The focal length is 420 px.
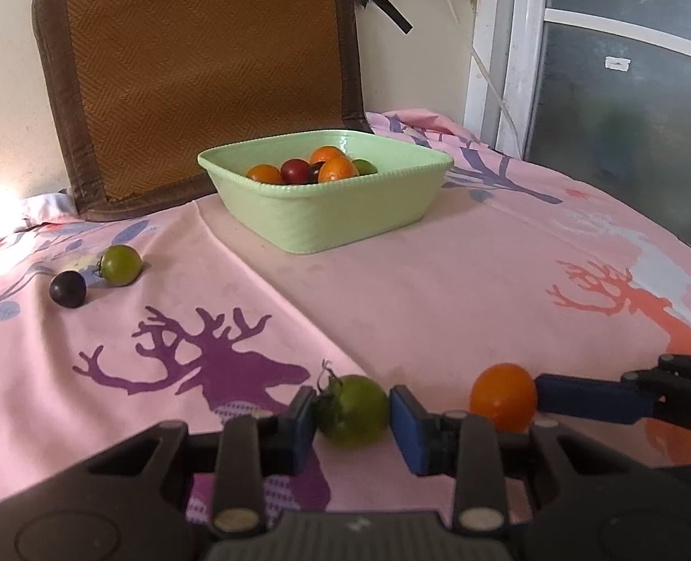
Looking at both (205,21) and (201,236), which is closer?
(201,236)

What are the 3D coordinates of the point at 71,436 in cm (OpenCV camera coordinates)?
(-12.1, 6.7, 14.3)

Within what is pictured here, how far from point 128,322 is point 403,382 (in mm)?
156

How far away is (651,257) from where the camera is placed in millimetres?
313

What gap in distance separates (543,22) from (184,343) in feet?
2.215

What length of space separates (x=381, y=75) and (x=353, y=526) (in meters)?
0.622

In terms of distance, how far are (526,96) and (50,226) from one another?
0.696 meters

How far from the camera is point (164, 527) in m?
0.053

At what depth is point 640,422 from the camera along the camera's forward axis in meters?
0.159

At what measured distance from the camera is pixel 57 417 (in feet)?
0.494

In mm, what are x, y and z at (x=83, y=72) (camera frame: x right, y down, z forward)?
(-284, -228, 338)

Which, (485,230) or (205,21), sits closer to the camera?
(485,230)

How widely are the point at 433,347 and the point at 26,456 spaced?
20.6 cm

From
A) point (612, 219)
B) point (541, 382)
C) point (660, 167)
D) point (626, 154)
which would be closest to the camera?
point (541, 382)

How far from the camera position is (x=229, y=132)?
1.531 ft

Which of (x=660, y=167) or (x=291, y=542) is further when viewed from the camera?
(x=660, y=167)

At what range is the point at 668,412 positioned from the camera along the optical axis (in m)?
0.134

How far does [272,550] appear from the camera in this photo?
0.160ft

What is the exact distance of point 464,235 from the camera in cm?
31.8

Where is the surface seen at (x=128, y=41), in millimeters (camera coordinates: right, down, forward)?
(-236, -261, 349)

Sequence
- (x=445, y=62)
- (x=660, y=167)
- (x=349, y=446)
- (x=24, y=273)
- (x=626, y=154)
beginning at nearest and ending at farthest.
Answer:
1. (x=349, y=446)
2. (x=24, y=273)
3. (x=660, y=167)
4. (x=626, y=154)
5. (x=445, y=62)

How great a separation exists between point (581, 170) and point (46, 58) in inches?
29.67

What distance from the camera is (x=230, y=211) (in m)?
0.341
